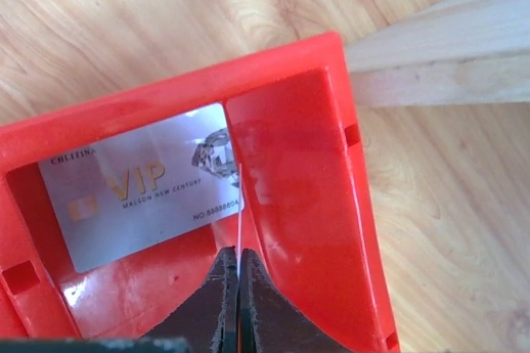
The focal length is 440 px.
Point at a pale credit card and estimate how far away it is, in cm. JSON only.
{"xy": [145, 184], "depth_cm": 19.7}
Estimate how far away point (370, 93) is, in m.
0.17
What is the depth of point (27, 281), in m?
0.11
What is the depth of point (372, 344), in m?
0.18
